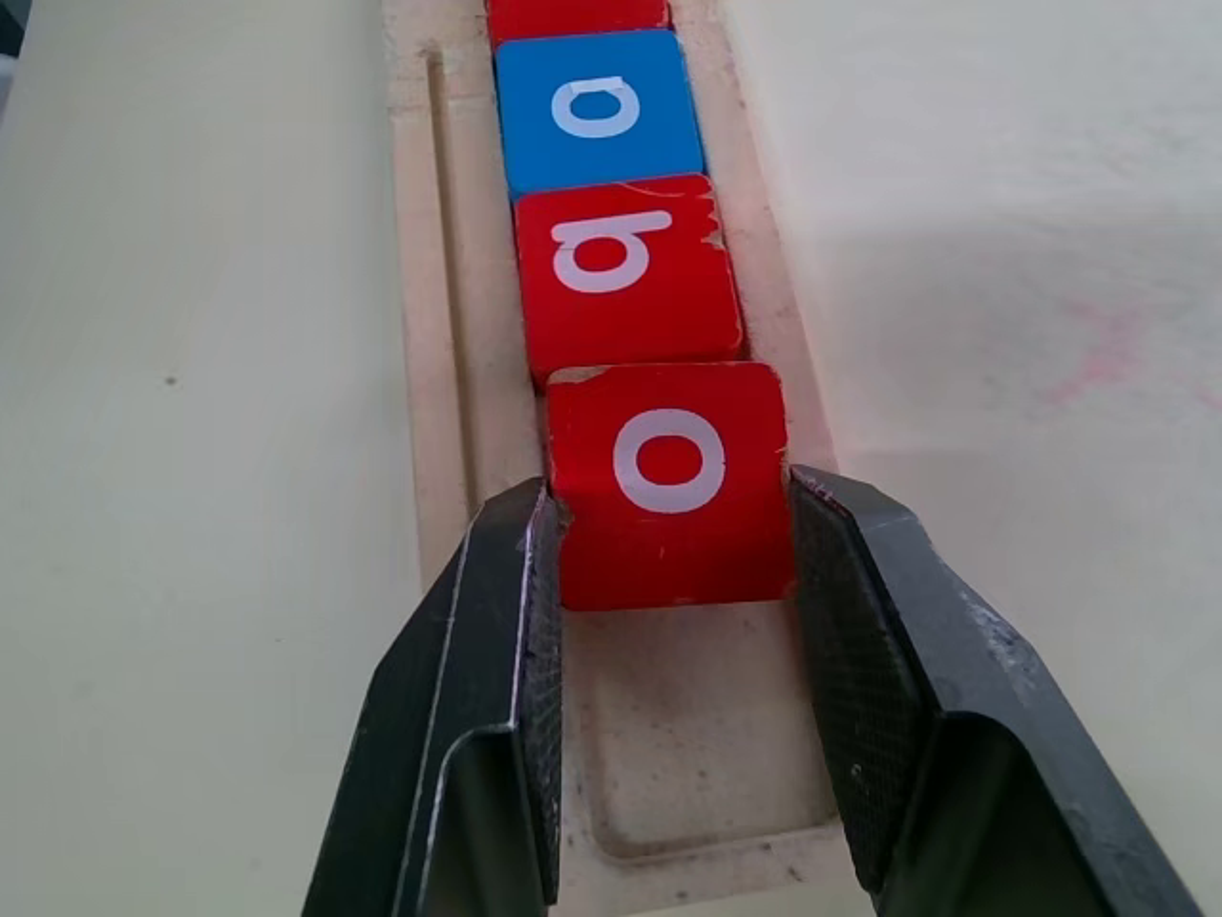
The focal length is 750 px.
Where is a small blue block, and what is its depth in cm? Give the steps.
Position in the image: (596, 106)
Opposite edges: (501, 121), (690, 95)
Span in pixels = sqrt((690 - 501)^2 + (121 - 95)^2) = 191 px
Real span ≈ 3.1 cm
Distance = focal length * real span / span in pixels = 750 * 3.1 / 191 = 12.2 cm
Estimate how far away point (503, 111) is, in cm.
12.1
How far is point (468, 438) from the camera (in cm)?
10.9
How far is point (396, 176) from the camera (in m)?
0.124
